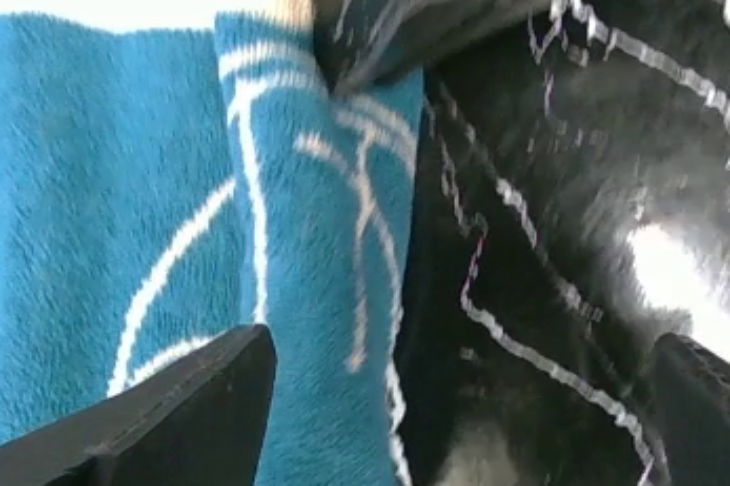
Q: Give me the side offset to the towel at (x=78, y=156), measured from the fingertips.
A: left: 10.2 centimetres
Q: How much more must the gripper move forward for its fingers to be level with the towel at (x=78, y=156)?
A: 7.6 centimetres
